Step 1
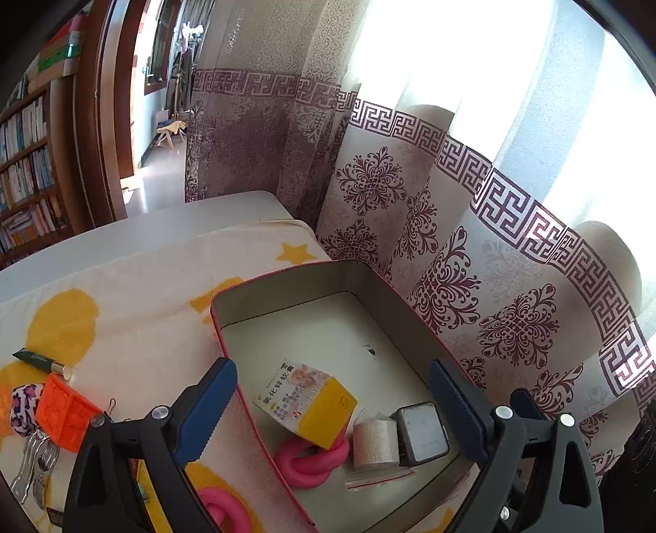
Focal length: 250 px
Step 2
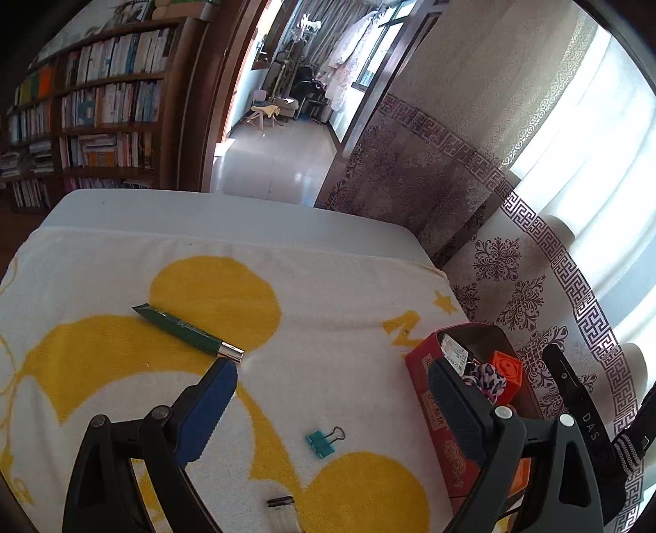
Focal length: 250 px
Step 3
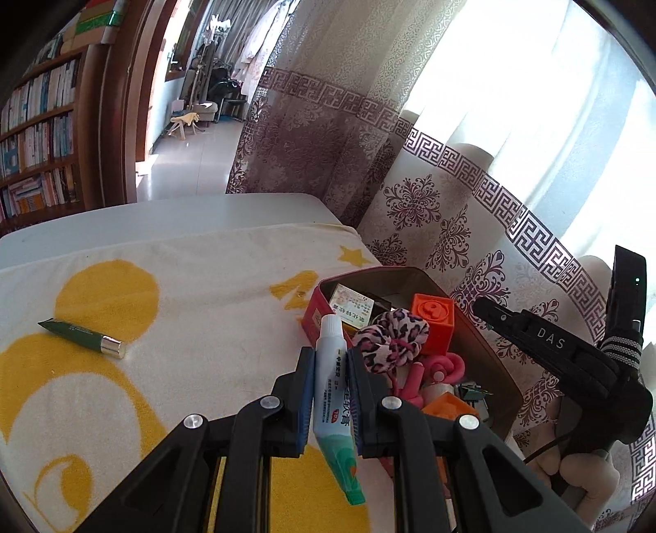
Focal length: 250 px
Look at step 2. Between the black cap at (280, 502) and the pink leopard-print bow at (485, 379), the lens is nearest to the black cap.
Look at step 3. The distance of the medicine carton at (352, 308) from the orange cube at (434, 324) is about 3.7 inches.
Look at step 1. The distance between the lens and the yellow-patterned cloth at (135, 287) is 10.0 inches.
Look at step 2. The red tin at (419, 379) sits 10.8 inches from the camera.
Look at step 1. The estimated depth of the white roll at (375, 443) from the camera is 6.6 inches.
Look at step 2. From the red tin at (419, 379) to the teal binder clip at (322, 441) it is 5.5 inches.
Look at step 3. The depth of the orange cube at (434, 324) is 10.1 inches.
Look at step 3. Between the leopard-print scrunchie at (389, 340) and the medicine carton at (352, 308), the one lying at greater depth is the medicine carton.
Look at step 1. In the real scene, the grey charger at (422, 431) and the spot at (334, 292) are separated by 7.5 inches, point to point.
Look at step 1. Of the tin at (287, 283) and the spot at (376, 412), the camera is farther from the tin at (287, 283).
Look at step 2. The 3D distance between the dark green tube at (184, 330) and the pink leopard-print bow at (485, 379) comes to 12.7 inches.
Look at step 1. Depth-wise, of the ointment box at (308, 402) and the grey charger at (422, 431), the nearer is the ointment box.
